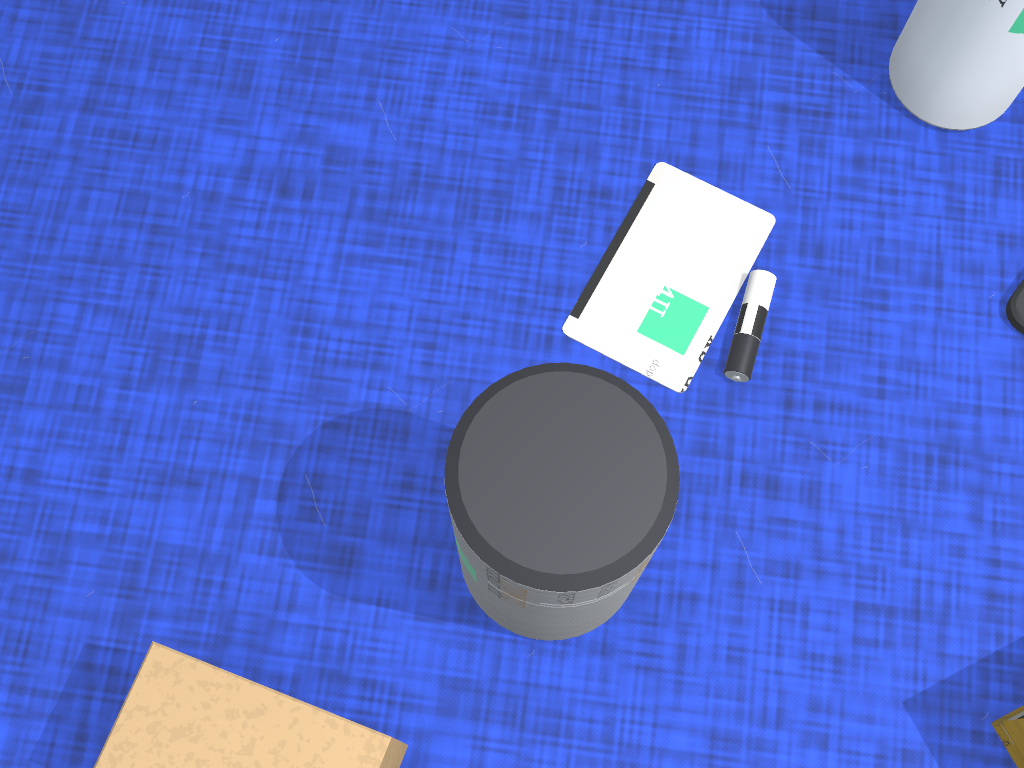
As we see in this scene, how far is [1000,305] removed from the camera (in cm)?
49.3

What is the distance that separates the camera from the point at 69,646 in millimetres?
451

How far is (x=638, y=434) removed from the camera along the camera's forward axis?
0.350 m

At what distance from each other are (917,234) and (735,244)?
0.242 ft

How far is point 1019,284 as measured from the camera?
0.494 metres

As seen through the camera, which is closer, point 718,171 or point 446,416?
point 446,416

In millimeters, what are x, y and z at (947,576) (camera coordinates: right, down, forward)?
(160, 71, 460)

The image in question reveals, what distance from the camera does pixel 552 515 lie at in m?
0.342

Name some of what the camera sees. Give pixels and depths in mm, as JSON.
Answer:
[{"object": "card", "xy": [669, 276], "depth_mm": 496}]

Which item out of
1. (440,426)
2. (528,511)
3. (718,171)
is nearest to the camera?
(528,511)

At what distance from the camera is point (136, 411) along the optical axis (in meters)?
0.479

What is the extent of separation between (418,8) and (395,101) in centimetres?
4.6

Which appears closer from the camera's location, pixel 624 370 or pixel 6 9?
pixel 624 370

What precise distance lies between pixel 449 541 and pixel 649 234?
147mm

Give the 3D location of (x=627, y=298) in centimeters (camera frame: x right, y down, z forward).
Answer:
(4.6, -3.4, 49.3)

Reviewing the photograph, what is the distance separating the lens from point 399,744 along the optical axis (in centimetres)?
40.9

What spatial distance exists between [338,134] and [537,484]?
22.9cm

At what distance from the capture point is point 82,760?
0.439 meters
